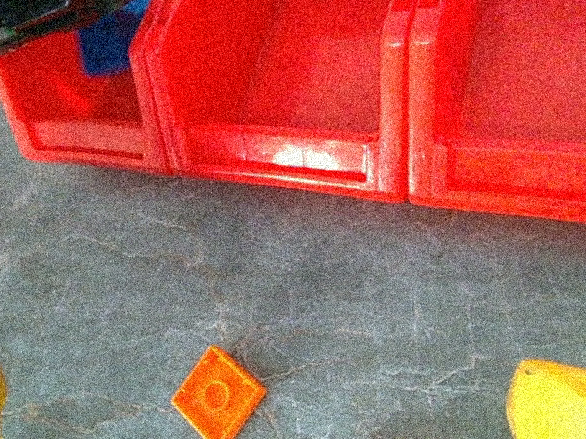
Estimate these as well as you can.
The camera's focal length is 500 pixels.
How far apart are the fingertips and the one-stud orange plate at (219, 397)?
approx. 14.2 centimetres
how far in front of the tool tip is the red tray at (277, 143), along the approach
approx. 14.5 centimetres
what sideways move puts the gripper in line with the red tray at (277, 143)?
0.9 centimetres to the right
